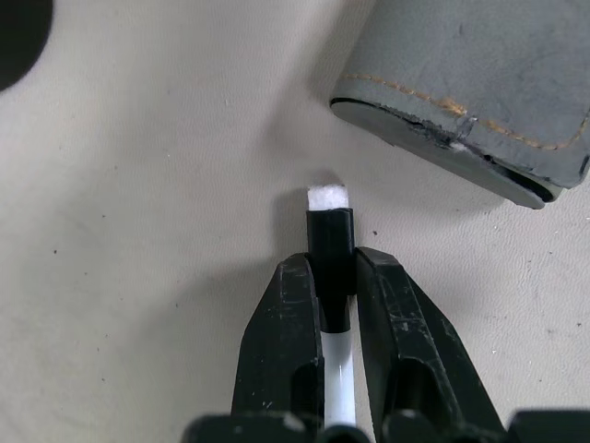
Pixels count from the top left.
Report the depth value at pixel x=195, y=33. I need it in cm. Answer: roughly 10.8 centimeters
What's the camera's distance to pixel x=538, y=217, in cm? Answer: roughly 10.3 centimeters
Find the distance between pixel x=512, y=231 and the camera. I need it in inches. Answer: roughly 4.1 inches
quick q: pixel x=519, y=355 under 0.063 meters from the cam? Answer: no
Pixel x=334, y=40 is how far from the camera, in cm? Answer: roughly 10.3 centimeters
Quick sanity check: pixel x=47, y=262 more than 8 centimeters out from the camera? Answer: yes
